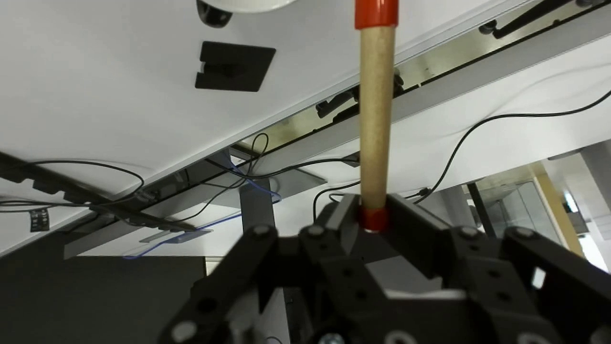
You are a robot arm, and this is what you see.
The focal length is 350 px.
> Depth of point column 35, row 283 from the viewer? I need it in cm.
94.7
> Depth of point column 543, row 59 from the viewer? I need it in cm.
49.1
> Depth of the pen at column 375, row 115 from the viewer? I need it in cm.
14.4
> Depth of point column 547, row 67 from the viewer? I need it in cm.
51.4
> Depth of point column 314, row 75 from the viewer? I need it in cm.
43.7
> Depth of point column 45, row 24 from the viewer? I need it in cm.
30.8
